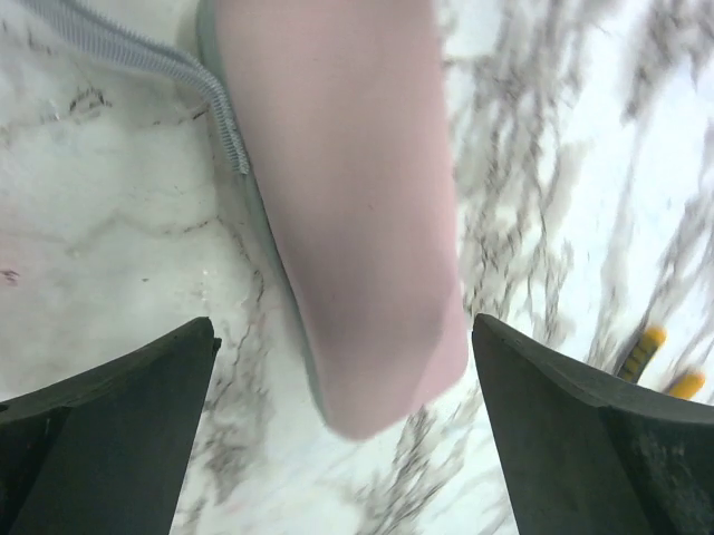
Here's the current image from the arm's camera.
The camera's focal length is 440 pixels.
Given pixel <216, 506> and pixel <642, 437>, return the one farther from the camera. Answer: Pixel <216, 506>.
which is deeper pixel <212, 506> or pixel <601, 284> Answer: Pixel <601, 284>.
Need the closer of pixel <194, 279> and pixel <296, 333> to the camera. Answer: Pixel <194, 279>.
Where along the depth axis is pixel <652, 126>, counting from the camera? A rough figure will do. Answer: 258 millimeters.
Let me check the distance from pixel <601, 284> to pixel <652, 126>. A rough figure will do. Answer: 103 millimeters.
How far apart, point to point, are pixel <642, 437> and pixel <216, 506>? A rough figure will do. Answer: 236 millimeters.
